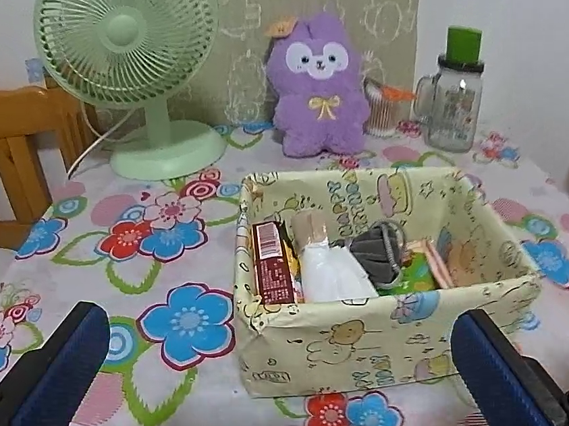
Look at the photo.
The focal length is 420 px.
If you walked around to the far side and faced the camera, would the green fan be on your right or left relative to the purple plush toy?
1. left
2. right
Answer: 2
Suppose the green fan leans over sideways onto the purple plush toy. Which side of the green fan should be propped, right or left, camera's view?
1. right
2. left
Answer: 1
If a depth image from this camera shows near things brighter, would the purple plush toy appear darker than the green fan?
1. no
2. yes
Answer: 2
